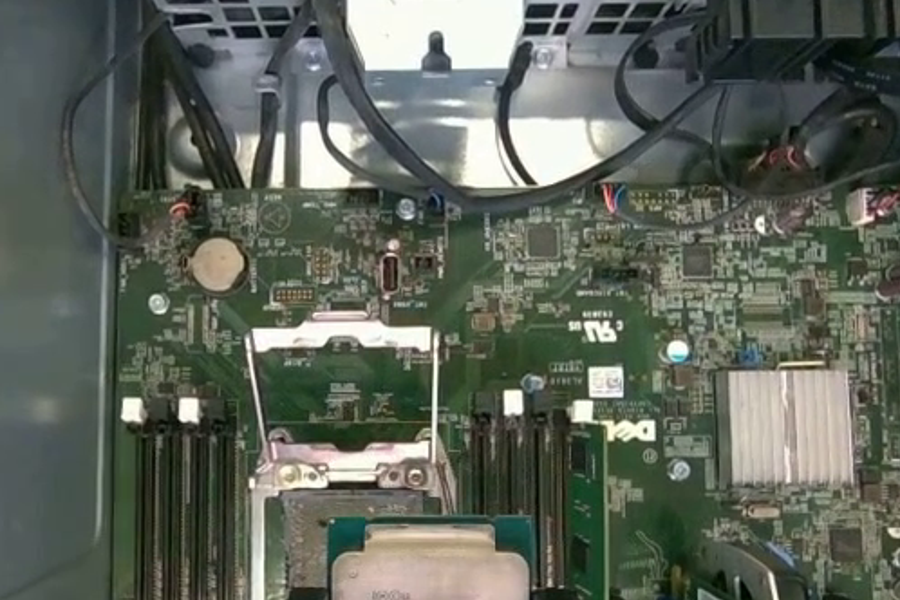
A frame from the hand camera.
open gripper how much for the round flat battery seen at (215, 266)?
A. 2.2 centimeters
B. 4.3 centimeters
A
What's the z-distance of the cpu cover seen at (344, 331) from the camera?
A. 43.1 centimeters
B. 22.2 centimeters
B
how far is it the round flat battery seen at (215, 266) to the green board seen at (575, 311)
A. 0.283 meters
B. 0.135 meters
B
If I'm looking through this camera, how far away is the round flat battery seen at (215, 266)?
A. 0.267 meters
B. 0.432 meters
A
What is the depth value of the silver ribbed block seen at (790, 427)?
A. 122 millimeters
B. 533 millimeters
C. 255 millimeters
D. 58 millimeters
C
